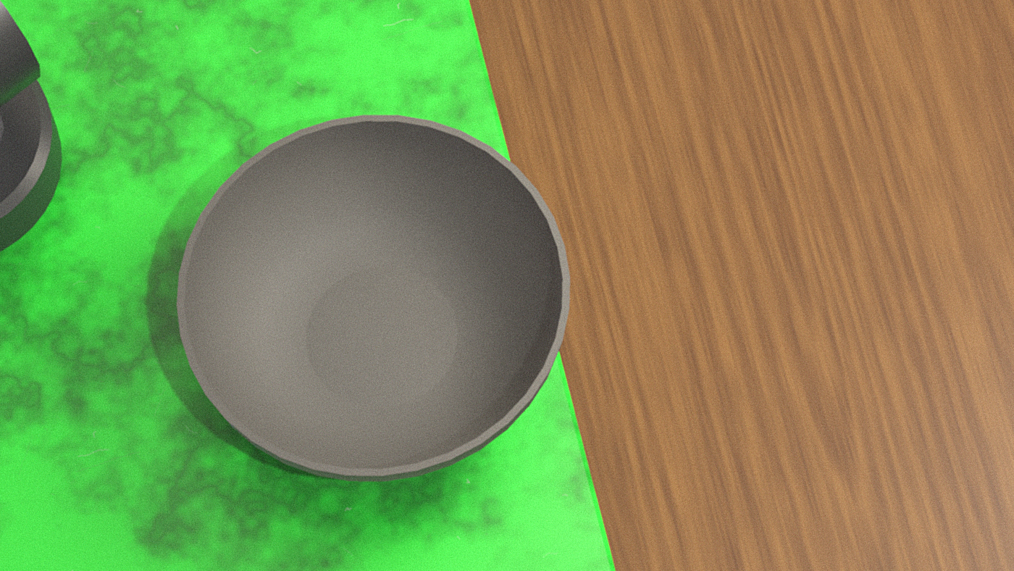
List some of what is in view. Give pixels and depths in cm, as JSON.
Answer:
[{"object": "bowl", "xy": [374, 297], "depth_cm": 145.6}]

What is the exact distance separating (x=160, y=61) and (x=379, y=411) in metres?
0.194

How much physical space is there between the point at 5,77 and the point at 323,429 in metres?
0.195

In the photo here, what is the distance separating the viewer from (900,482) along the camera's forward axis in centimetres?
234.1

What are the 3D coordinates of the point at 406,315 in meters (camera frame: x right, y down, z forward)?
(-0.042, 0.013, 1.452)

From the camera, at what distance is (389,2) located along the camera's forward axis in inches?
59.70

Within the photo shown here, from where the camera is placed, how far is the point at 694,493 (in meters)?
2.344

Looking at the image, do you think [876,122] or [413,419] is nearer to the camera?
[413,419]

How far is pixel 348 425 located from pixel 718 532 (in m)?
0.930

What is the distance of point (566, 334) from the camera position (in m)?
2.394

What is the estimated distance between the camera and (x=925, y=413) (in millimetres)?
2360

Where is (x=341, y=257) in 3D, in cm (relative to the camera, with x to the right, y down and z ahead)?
(-7.0, -1.2, 146.3)

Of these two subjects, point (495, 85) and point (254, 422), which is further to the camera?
point (495, 85)

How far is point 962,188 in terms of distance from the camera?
7.961 feet

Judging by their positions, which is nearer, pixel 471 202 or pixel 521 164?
pixel 471 202

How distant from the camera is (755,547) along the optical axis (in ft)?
7.633

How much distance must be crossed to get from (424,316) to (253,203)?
8.6 centimetres

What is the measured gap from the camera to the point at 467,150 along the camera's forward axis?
4.711 ft
